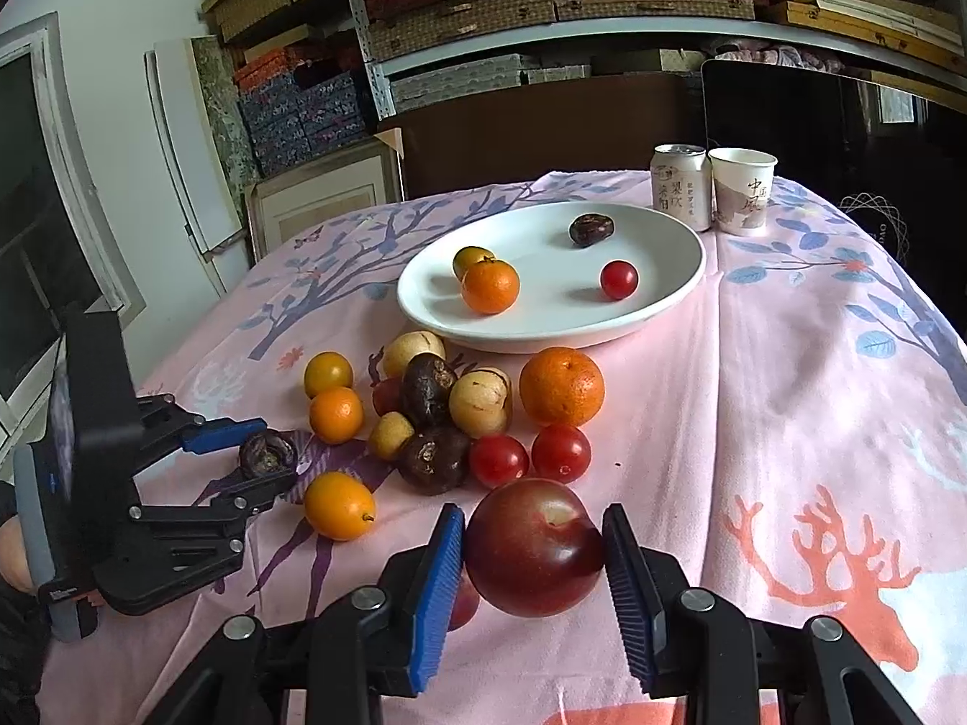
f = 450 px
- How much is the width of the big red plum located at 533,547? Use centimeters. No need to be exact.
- 4 cm.
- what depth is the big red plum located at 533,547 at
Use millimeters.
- 106 mm.
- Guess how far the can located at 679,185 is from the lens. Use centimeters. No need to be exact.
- 39 cm.
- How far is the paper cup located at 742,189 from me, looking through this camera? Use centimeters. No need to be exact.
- 36 cm.
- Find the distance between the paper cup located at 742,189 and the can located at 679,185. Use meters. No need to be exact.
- 0.06 m.
